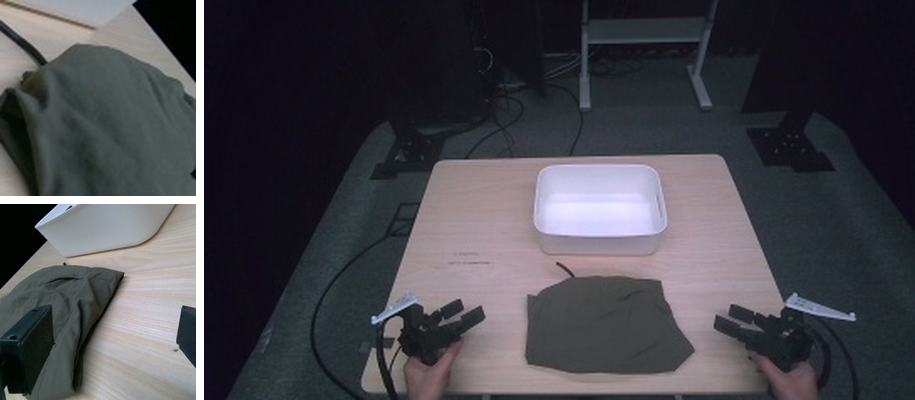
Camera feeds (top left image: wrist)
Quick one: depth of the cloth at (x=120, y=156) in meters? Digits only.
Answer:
0.236
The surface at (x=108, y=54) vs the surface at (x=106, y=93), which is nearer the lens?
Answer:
surface at (x=106, y=93)
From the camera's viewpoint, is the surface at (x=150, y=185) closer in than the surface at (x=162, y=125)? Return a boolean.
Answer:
true
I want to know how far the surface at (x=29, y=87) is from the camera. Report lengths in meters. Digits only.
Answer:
0.239
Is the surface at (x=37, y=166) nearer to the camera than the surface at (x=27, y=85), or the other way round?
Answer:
surface at (x=37, y=166)
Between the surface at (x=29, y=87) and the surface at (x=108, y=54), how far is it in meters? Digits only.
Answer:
0.081
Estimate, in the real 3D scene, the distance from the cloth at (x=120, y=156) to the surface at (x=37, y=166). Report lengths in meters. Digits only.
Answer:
0.049
